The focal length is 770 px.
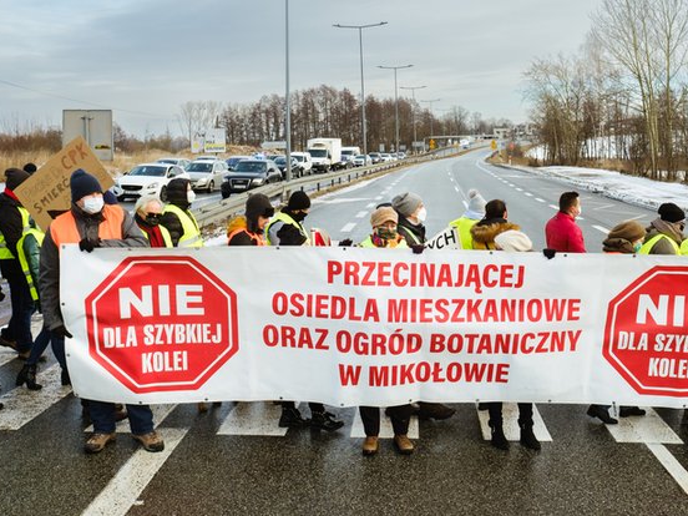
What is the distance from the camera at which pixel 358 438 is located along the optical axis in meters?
5.71

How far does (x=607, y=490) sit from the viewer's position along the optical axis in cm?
458

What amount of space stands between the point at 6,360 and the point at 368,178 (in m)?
42.9

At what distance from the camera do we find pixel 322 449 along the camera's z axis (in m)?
5.47

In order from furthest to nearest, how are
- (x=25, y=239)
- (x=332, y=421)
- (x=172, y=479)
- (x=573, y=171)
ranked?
(x=573, y=171)
(x=25, y=239)
(x=332, y=421)
(x=172, y=479)

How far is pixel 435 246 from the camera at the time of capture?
22.2 feet

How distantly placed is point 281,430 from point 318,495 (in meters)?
1.24

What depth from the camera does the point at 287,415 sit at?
599cm

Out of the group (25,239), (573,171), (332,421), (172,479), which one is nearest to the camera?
(172,479)

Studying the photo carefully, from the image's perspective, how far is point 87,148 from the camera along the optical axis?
8.76m

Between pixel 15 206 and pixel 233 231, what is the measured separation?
8.26 ft

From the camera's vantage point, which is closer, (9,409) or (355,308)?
(355,308)

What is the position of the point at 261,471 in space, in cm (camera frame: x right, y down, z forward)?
(-53, 139, 506)

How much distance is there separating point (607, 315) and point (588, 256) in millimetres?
444

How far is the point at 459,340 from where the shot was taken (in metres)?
5.35

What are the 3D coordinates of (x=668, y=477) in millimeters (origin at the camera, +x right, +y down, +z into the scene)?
(2072, 1408, 4734)

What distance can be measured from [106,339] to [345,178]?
43.6 metres

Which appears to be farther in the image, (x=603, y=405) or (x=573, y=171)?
(x=573, y=171)

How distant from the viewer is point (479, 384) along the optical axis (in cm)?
537

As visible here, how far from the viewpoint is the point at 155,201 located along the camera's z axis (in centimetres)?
629

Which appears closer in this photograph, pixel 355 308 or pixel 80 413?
pixel 355 308

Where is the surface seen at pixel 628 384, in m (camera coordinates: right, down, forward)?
(2.02, 0.90, 5.30)

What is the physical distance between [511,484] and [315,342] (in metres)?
1.66
